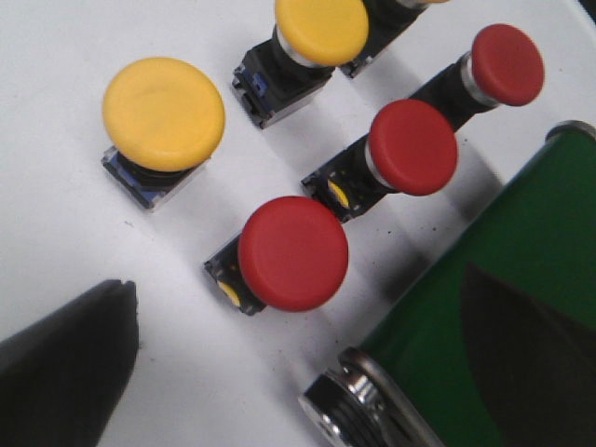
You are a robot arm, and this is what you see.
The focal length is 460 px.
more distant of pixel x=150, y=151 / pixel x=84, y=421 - pixel x=150, y=151
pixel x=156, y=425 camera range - 197 mm
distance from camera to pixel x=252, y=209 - 231 mm
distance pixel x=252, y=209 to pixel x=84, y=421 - 147 mm
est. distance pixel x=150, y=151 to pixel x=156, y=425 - 124 mm
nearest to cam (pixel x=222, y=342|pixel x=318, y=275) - pixel x=318, y=275
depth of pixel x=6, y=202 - 195 mm
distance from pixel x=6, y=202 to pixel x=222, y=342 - 110 mm
